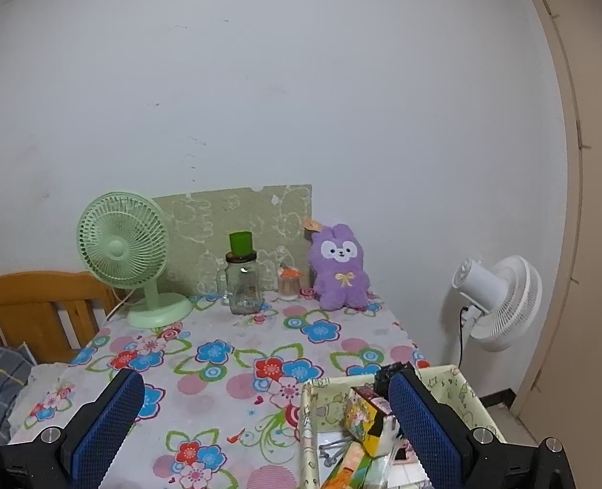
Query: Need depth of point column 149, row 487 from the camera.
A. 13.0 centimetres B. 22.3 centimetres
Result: B.
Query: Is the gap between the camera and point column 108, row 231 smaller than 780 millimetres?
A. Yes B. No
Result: A.
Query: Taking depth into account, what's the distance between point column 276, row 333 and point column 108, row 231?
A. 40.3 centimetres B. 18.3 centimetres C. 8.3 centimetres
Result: A.
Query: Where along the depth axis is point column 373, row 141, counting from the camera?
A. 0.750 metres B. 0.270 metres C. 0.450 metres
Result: A.
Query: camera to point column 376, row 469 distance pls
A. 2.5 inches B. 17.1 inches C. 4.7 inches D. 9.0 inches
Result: D.
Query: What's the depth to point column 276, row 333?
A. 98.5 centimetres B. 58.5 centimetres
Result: B.
